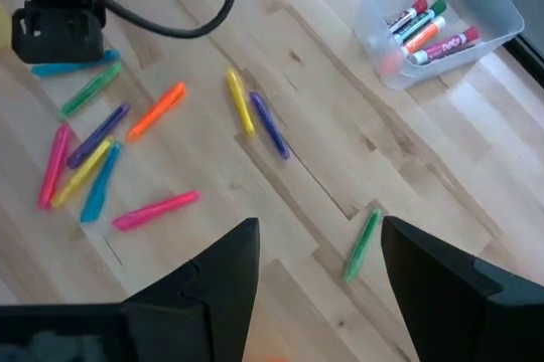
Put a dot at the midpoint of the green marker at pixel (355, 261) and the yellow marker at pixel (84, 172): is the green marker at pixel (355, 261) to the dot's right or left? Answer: right
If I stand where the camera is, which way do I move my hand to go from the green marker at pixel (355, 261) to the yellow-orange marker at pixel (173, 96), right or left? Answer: left
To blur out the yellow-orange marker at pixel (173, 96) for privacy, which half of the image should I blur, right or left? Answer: left
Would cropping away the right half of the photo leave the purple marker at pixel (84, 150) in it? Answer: yes
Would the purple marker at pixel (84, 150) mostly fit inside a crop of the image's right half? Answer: no
